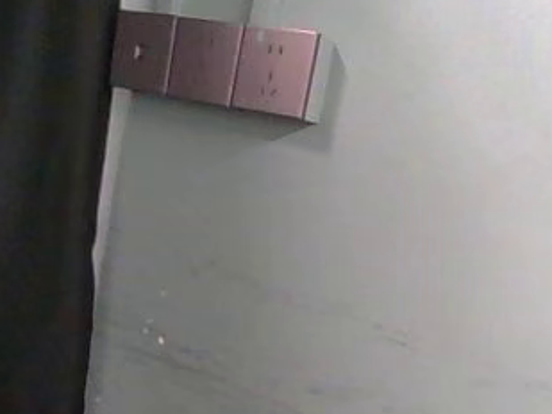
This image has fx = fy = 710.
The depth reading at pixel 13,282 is 84 cm.
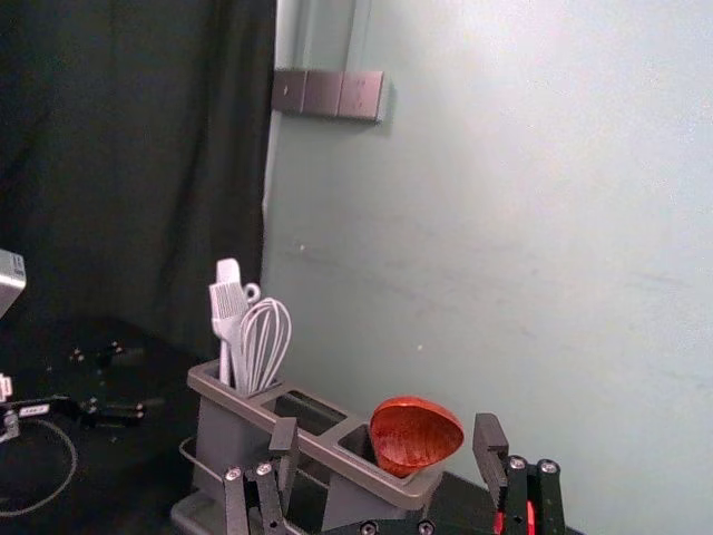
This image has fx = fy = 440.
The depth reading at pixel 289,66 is 96 cm.
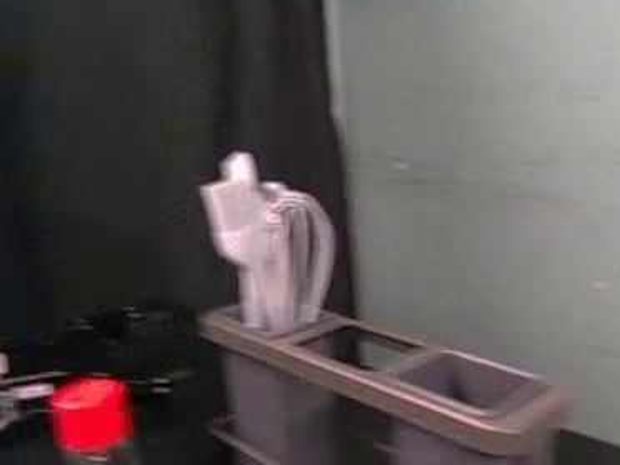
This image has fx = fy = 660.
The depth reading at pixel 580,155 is 80 cm.
